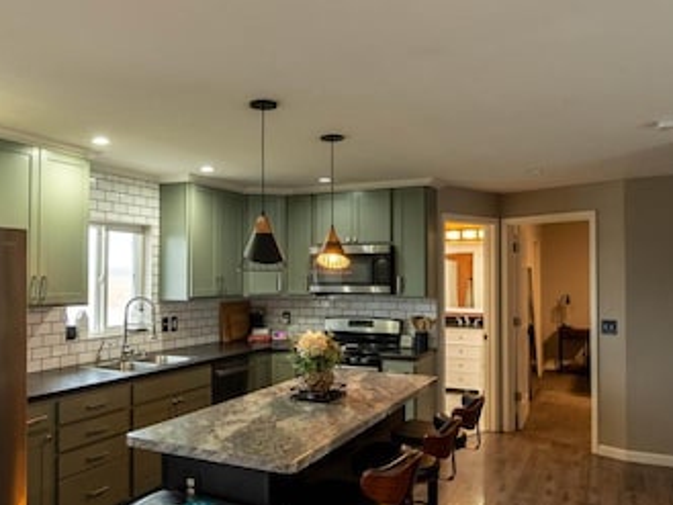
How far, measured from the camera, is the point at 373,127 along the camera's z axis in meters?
3.48

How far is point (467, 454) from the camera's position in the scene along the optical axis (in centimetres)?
539

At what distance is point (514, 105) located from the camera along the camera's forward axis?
3.11m

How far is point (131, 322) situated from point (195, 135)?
1.89 metres

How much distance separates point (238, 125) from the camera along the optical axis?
3.35 meters

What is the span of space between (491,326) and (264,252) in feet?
11.3

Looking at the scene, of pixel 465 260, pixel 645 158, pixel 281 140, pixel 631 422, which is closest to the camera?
pixel 281 140

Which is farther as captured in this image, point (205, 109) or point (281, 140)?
point (281, 140)

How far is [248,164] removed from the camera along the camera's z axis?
4.49 m

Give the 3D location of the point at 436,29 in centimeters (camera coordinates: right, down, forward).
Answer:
(33, -75, 214)

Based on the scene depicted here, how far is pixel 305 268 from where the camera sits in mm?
5688

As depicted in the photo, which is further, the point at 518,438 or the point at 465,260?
the point at 465,260

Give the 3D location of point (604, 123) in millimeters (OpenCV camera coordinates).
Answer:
(1437, -698, 3515)

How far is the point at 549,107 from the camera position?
3168mm

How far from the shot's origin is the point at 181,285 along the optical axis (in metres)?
4.92

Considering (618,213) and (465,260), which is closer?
(618,213)

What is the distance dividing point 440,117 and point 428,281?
7.24 ft

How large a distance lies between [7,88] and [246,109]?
1.10 meters

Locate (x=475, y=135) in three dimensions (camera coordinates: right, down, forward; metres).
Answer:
(0.81, -0.69, 3.75)

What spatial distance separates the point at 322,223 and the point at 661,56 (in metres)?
3.48

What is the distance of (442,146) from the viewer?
13.1ft

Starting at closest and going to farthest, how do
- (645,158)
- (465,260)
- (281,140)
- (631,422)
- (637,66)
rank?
1. (637,66)
2. (281,140)
3. (645,158)
4. (631,422)
5. (465,260)

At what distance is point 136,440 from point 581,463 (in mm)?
4133
